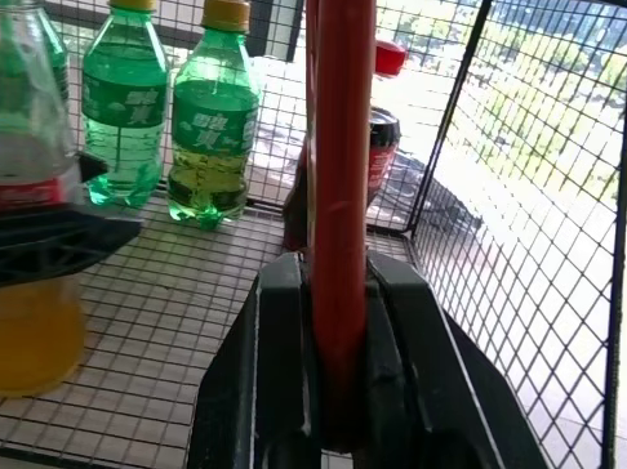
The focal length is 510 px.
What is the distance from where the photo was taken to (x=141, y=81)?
0.330 metres

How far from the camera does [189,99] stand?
0.328 m

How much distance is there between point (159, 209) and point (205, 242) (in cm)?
5.5

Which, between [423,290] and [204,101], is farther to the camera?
[204,101]

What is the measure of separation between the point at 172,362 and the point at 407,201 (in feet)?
0.794

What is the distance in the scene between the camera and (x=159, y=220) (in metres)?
0.380

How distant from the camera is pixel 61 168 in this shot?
20.3cm

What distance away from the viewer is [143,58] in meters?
0.330

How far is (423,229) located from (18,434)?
32.3cm

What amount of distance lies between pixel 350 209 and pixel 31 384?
20.6 centimetres

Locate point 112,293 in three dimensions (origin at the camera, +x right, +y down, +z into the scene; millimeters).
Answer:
(-120, 35, 298)

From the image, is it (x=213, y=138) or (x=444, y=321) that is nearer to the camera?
(x=444, y=321)

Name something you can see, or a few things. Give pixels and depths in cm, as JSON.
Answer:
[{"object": "red handle", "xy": [339, 144], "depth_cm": 6.2}, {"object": "held bottle", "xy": [7, 157], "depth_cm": 18.8}]

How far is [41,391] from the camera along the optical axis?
0.221 metres

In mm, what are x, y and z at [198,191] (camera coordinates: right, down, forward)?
(-83, -31, 360)

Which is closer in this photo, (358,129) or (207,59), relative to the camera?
(358,129)

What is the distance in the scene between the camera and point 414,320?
6.9 centimetres

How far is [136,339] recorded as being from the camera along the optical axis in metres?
0.270
